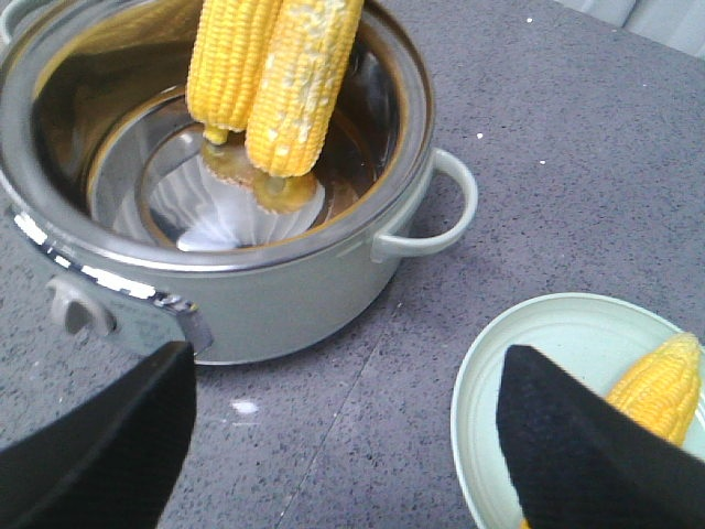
Would cropping away the left half of the photo leave the white plate at column 593, row 335 in it?

yes

Swinging the camera right or left: which one points it more at the white plate at column 593, row 335?

right

